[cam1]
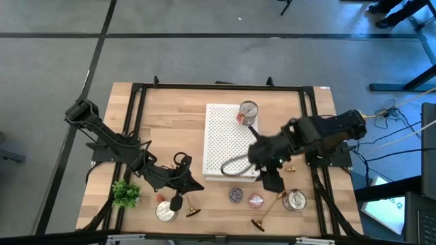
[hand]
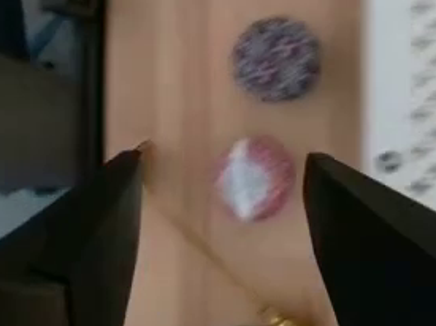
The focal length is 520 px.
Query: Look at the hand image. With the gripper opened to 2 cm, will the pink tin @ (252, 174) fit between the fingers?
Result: No
